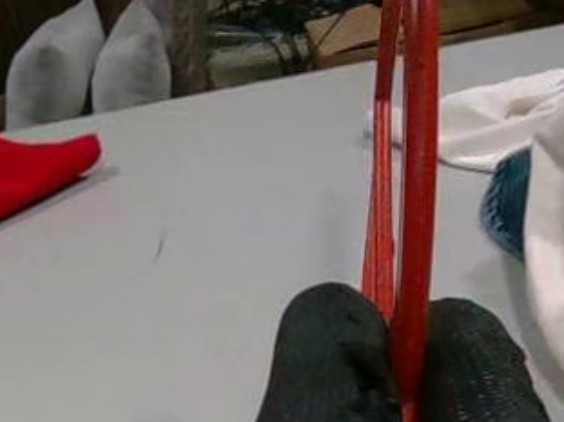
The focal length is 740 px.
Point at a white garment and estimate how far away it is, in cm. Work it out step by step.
Position in the image: (49, 75)
Opposite edges: (16, 52), (90, 76)
Size in the image = √((90 - 16)² + (76 - 52)²) = 78 px
True size ≈ 12.0 cm
Depth = focal length · true size / size in the image = 740 · 12.0 / 78 = 113.8 cm
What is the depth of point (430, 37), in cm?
7.2
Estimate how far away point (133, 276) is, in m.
0.380
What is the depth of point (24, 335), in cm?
34.9
